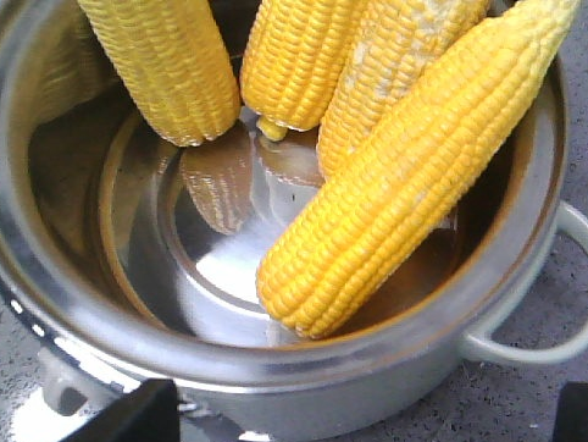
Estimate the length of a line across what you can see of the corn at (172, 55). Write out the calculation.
Actual size: about 4.8 cm
Opposite edges: (123, 82), (217, 31)
Apparent size = sqrt((217 - 123)^2 + (82 - 31)^2) = 107 px
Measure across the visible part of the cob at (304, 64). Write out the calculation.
Actual size: about 4.4 cm
Opposite edges: (248, 43), (337, 77)
Apparent size = sqrt((337 - 248)^2 + (77 - 43)^2) = 95 px
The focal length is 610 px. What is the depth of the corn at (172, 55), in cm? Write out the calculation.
Distance from the camera = focal length * actual size / apparent size = 610 * 4.8 / 107 = 27.4 cm
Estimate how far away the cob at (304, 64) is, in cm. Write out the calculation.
Distance from the camera = focal length * actual size / apparent size = 610 * 4.4 / 95 = 28.3 cm
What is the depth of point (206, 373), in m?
0.204
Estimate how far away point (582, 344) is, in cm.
22.8
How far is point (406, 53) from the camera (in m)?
0.257
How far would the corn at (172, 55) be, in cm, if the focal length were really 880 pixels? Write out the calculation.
Distance from the camera = focal length * actual size / apparent size = 880 * 4.8 / 107 = 39.5 cm
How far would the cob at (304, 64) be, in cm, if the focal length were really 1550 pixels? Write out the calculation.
Distance from the camera = focal length * actual size / apparent size = 1550 * 4.4 / 95 = 71.8 cm
